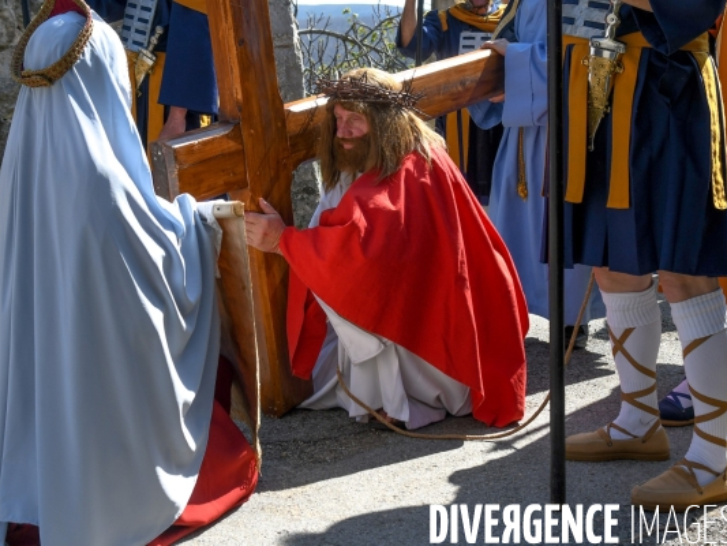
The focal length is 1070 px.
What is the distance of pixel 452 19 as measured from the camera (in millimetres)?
5792

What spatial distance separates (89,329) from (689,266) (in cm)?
161

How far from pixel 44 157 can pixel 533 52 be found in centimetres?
218

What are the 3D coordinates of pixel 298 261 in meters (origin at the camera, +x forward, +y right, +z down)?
(3.72, -0.23, -0.04)

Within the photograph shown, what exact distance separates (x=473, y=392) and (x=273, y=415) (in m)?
0.76

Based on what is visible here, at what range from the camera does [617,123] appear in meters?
3.00

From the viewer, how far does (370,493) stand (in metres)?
3.29

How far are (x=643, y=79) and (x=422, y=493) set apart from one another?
1376 mm

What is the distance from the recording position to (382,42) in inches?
316

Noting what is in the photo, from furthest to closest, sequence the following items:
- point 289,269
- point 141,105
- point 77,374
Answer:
point 141,105, point 289,269, point 77,374

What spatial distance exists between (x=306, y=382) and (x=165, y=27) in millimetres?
1645

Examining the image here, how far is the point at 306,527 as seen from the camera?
305 centimetres

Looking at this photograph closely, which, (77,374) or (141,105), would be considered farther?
(141,105)

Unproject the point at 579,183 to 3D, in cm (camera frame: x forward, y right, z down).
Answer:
(308, 62, -26)

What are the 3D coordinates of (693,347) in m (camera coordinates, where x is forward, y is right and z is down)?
(2.98, 0.92, 0.21)

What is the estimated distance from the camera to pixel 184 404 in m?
3.01

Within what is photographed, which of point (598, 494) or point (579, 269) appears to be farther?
point (579, 269)

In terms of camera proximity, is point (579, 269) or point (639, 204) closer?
point (639, 204)

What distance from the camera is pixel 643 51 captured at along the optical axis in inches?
116

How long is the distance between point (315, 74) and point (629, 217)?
15.3ft

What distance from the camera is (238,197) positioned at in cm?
381

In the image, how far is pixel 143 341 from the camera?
2.87 m

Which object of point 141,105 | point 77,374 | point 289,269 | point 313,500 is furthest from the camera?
point 141,105
